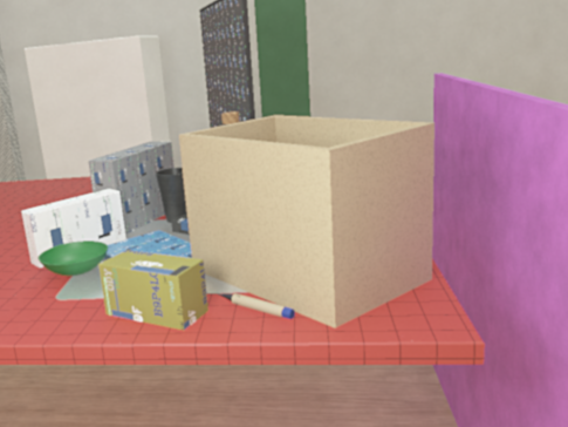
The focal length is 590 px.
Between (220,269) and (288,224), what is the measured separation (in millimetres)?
183

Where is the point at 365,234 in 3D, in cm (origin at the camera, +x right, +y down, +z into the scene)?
(9.9, 2.5, 74.6)

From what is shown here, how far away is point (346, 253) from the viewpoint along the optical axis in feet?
2.381

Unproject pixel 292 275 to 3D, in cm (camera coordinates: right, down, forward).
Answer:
(1.0, 8.0, 77.1)

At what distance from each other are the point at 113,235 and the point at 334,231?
21.14 inches

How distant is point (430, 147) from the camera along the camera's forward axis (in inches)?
31.83

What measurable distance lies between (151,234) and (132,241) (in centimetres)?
4.7

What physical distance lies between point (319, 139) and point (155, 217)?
1.496 ft

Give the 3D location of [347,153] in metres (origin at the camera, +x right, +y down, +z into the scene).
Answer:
(0.071, -0.069, 0.696)

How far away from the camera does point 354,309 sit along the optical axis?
755 mm

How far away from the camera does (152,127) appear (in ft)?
7.601

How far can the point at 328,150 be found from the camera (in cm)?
67.5

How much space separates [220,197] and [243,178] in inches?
2.50

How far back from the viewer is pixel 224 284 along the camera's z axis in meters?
0.880

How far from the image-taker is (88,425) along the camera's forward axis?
1.576m

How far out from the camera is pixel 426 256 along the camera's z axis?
0.848 metres

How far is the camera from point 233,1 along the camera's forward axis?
112.8cm
